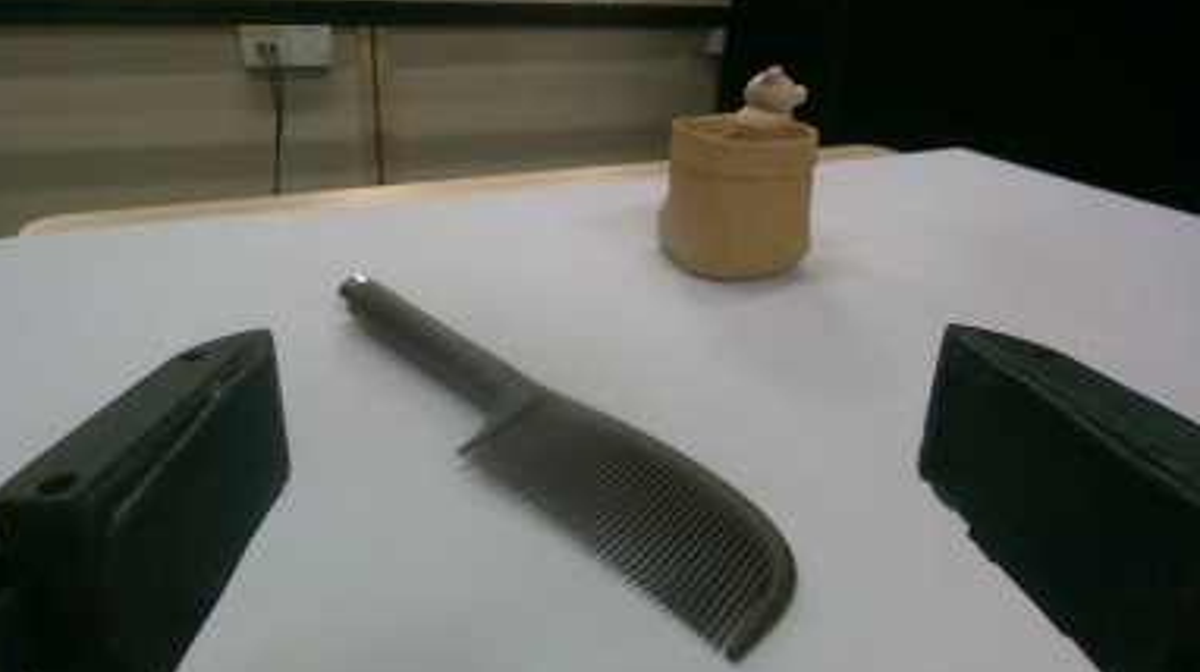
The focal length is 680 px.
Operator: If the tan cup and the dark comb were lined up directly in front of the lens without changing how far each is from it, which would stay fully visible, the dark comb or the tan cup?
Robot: The dark comb.
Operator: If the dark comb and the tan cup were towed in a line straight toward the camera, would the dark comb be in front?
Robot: Yes.
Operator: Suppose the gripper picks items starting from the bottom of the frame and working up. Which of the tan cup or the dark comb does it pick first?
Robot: The dark comb.
